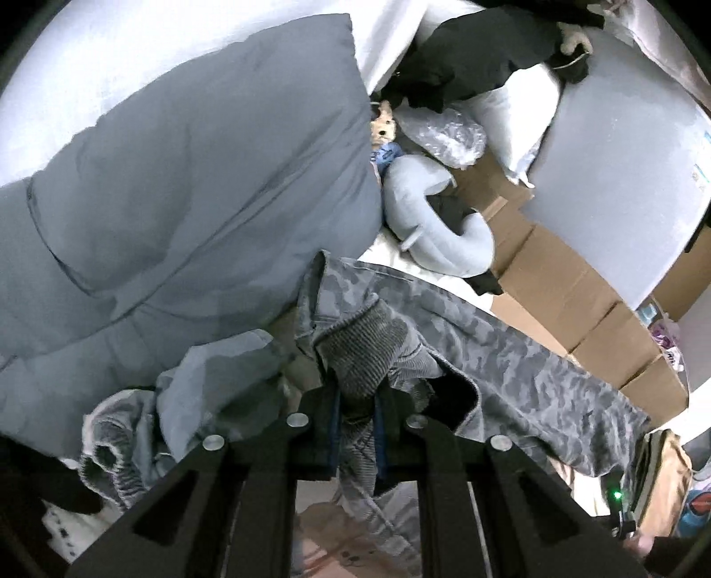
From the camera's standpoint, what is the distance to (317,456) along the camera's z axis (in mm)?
67

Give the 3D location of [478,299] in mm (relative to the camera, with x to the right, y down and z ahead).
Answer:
(252, 3, 517)

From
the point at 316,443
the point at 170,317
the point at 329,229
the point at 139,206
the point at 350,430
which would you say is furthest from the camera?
the point at 329,229

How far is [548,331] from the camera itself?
0.59 meters

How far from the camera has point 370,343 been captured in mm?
111

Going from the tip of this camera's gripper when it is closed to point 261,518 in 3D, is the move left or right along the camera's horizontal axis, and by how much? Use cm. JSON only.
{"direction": "left", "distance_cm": 2.0}

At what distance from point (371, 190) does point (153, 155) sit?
1.185 ft

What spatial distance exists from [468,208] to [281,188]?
0.43m

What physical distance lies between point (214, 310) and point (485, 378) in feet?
1.49

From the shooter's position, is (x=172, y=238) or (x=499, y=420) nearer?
(x=172, y=238)

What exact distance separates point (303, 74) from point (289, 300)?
34.3 cm

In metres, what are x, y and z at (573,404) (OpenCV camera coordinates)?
(0.492, 0.241, 0.432)

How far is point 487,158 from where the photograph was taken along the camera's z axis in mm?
487

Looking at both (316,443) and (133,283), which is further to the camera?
(133,283)

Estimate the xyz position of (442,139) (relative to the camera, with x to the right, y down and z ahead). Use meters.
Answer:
(0.172, -0.306, 0.452)

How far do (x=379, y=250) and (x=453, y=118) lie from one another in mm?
321

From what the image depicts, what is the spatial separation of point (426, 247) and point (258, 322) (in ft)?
1.00

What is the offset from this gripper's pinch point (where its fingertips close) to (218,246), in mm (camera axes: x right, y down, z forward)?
(-171, -99, 183)

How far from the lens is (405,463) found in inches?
2.56

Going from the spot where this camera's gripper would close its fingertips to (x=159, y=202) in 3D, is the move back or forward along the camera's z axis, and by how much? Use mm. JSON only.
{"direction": "forward", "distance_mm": 103}

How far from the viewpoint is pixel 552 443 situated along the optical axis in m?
0.36

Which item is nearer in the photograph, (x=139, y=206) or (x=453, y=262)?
(x=139, y=206)

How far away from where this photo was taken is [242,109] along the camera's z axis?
0.25 meters

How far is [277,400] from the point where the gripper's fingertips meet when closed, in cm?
21.3

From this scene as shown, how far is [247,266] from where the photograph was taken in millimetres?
357

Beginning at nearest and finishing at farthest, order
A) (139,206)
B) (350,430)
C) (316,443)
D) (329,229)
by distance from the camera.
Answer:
1. (316,443)
2. (350,430)
3. (139,206)
4. (329,229)

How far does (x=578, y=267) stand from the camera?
486mm
